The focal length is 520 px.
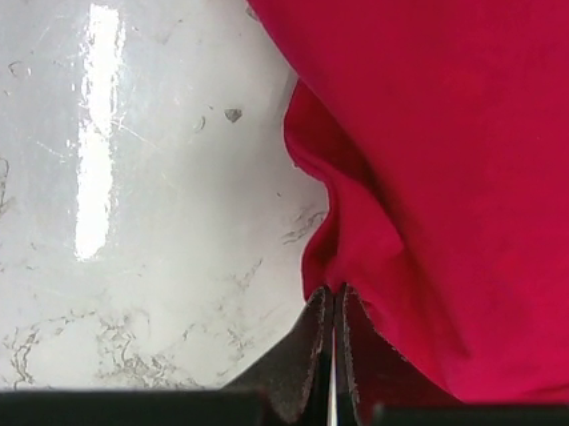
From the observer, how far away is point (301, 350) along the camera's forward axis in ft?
0.314

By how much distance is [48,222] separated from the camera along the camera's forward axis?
18.2cm

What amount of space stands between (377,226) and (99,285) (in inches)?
3.96

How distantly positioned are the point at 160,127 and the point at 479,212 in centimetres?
12.1

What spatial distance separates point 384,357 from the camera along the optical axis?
91mm

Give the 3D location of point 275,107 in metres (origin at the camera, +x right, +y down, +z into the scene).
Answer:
(-0.003, -0.036, 0.180)

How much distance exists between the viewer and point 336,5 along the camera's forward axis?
0.537 ft

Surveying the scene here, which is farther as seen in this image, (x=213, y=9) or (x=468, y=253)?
(x=468, y=253)

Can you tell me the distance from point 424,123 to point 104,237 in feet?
0.387

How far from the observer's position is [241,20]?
17.0cm

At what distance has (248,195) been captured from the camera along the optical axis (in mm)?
188

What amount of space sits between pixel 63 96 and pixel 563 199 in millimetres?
185

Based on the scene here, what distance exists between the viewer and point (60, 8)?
163 mm

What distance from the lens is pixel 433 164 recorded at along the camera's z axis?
0.612ft

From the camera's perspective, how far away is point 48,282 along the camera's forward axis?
18.9 centimetres

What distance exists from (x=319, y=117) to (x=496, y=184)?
74 mm

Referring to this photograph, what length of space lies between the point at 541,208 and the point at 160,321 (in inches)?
6.11

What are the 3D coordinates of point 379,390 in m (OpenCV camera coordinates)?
(0.014, 0.027, 0.076)

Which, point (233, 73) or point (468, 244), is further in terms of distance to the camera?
point (468, 244)

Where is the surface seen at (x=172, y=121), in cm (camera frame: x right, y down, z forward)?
(-3.6, -3.0, 17.7)
